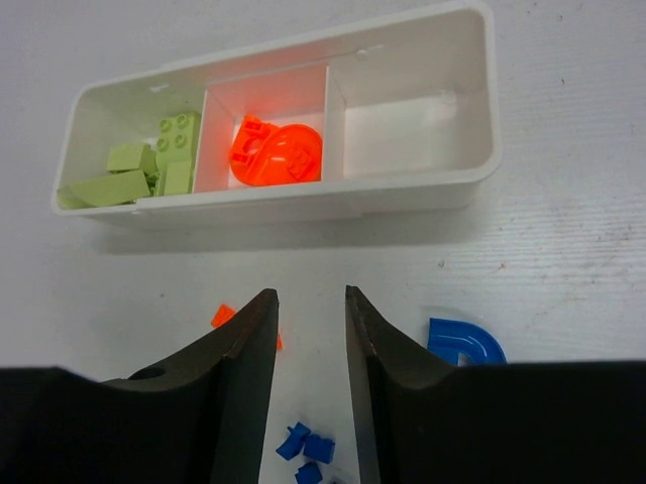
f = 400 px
**What is the depth value of the tray @ column 474, row 176?**
173mm

**What's the range from the camera to the point at column 92, row 95?**
281mm

**Measure how far the point at column 229, row 178 and the point at column 73, row 211 are from each other.**
102mm

**how far away is the point at column 63, row 273 from the camera in this shot**
328mm

**Find the distance between the point at column 33, row 71 and the camera.**
409mm

**Does the point at column 229, row 178 appear deeper in the image than the point at column 434, row 268? (yes/no)**
Yes

**Tell me the distance between the camera and the point at column 428, row 212.**
240mm

**please estimate depth for the point at column 73, row 211**
253mm

